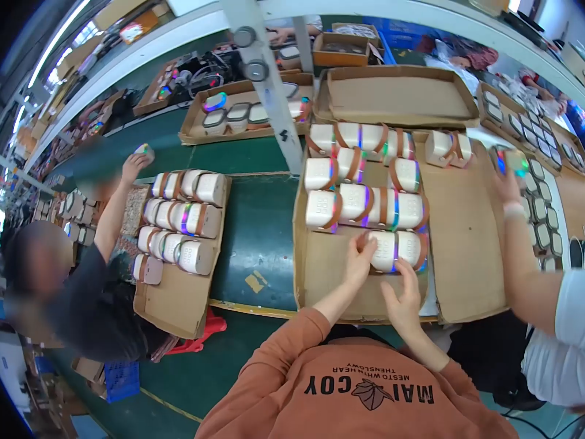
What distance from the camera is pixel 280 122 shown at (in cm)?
45.4

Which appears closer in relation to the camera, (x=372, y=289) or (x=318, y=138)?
(x=372, y=289)

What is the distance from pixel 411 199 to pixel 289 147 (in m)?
0.318

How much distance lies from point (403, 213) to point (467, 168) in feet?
1.139

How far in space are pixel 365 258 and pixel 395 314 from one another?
0.415 ft

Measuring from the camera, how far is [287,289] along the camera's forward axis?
57.5 cm

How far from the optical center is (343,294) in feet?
1.276

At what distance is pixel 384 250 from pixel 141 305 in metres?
0.779

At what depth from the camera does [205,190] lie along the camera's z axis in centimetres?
61.6

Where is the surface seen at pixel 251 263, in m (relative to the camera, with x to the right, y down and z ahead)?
(-0.114, 0.120, 0.611)

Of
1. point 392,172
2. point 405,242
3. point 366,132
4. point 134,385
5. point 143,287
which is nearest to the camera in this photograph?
point 405,242

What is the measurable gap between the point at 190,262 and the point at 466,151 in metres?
0.830

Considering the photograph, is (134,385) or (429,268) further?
(134,385)

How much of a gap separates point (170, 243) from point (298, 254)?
14.91 inches

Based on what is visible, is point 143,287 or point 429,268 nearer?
point 429,268

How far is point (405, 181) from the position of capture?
18.97 inches

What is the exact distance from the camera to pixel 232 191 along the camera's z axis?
690 mm

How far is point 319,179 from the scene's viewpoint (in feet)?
1.708

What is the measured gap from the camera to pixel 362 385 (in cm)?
20.6

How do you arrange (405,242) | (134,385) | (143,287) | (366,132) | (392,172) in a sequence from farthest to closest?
(134,385)
(143,287)
(366,132)
(392,172)
(405,242)

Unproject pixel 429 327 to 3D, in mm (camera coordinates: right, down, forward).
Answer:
(418, 334, 540)

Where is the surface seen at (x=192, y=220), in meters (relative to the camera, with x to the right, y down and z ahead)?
(-0.282, 0.000, 0.591)

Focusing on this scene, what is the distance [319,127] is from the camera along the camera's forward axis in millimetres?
565
